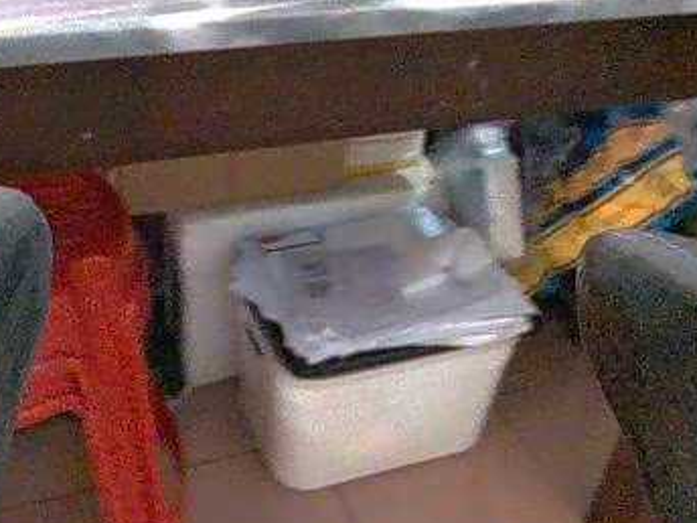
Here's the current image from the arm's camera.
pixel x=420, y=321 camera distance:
38 in
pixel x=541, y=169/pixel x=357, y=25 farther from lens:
pixel x=541, y=169
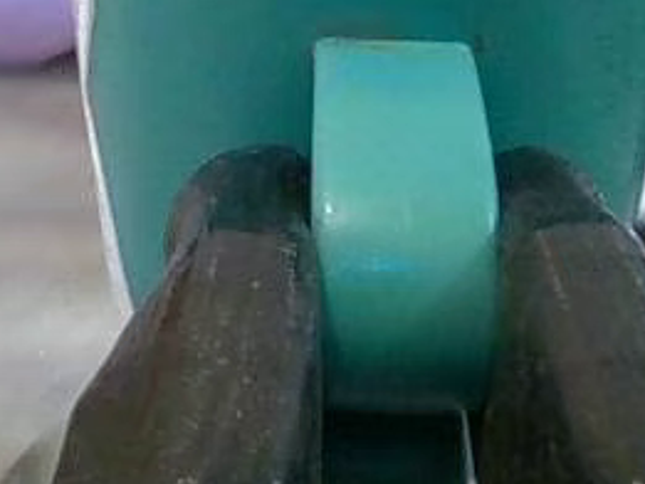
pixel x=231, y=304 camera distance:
3 in
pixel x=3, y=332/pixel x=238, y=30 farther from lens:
pixel x=3, y=332
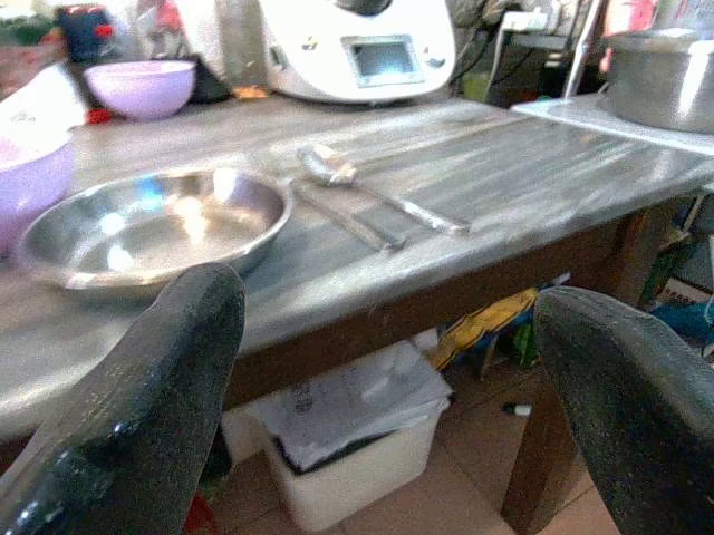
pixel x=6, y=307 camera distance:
10 in
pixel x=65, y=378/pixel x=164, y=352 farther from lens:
pixel x=65, y=378
